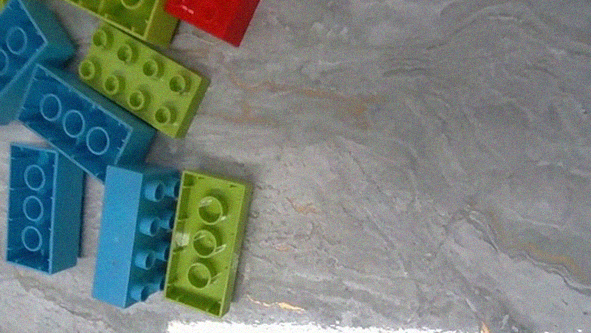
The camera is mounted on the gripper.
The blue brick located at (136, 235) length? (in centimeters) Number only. 6.4
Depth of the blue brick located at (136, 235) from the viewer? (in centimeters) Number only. 19.7
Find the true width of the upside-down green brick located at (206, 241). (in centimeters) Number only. 3.4
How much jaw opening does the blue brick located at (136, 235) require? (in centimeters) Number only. 3.3
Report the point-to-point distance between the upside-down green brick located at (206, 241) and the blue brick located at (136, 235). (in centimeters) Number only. 3.3
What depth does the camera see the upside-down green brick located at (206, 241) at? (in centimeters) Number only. 21.1
